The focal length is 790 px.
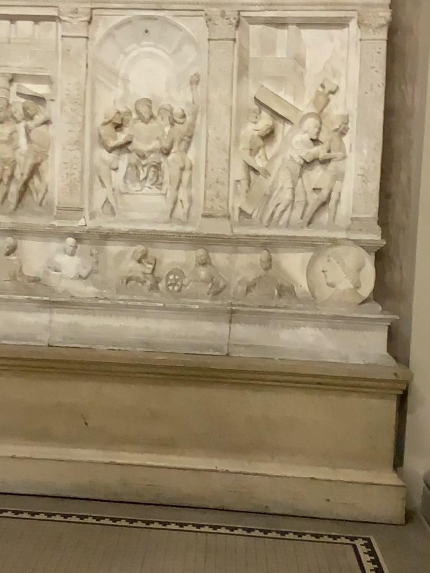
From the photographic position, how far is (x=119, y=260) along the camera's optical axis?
4147 millimetres

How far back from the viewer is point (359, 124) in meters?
4.09

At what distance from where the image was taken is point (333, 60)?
4047 mm

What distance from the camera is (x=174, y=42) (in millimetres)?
4047

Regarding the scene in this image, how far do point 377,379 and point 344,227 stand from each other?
2.58ft

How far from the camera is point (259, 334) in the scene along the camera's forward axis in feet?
13.4

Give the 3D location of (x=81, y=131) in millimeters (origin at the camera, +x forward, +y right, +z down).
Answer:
(4105, -704, -821)

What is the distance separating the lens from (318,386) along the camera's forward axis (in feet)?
13.4

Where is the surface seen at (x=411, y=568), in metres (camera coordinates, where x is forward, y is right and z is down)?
(3.58, 0.85, 1.22)

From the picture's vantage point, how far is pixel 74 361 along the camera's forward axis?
13.4ft

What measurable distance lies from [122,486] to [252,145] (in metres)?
1.87

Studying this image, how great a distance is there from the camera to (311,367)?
408cm

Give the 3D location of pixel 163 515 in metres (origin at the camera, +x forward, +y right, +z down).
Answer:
(3.94, -0.26, 1.12)

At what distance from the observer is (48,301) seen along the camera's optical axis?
4147mm

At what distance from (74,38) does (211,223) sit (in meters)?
1.21
